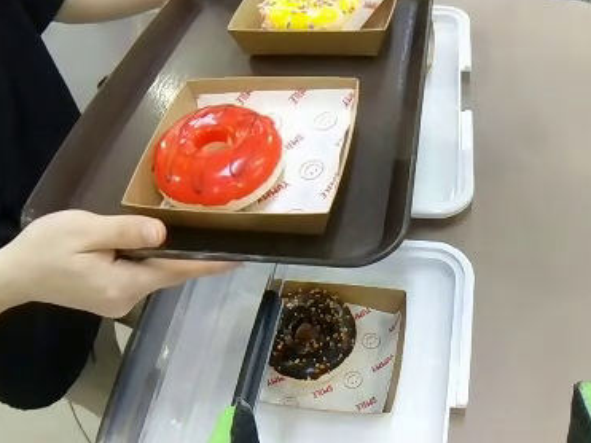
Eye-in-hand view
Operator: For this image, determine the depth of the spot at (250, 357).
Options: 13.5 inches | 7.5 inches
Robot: 13.5 inches
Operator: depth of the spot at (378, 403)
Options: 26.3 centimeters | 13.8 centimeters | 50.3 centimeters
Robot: 50.3 centimeters
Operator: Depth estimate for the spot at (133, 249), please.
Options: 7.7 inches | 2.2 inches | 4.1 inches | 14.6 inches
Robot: 14.6 inches
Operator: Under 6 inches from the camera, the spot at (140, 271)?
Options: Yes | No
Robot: No
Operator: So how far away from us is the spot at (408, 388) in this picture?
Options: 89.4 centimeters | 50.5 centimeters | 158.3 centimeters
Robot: 50.5 centimeters
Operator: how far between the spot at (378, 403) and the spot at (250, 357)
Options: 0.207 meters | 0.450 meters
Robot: 0.207 meters
